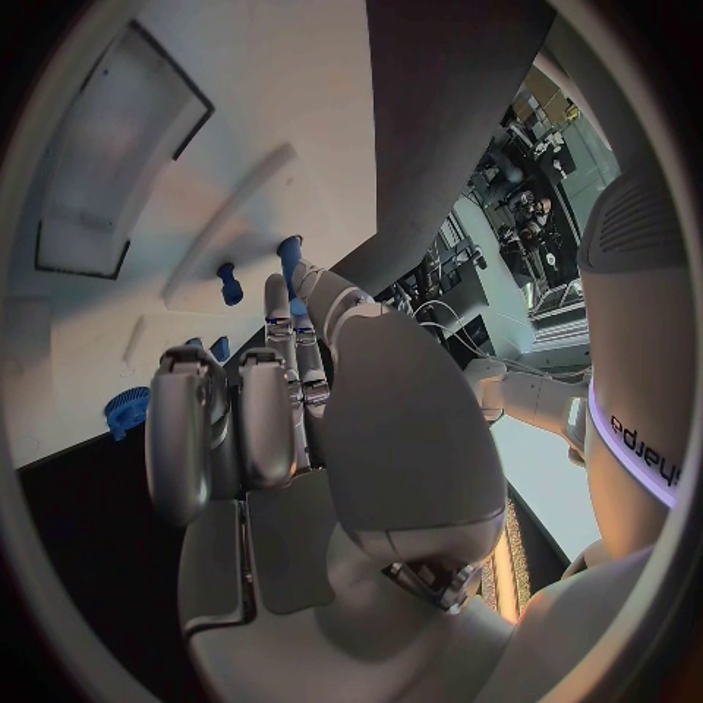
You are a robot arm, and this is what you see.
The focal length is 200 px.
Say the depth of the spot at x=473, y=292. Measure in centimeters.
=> Approx. 136.9 centimeters.
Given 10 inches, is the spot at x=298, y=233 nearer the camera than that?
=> Yep.
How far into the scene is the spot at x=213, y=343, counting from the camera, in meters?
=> Approx. 0.184 meters.
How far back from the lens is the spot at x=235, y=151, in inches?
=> Approx. 2.4 inches.
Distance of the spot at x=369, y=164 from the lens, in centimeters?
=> Approx. 11.8 centimeters.
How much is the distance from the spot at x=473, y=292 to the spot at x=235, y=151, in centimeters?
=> Approx. 171.9 centimeters.
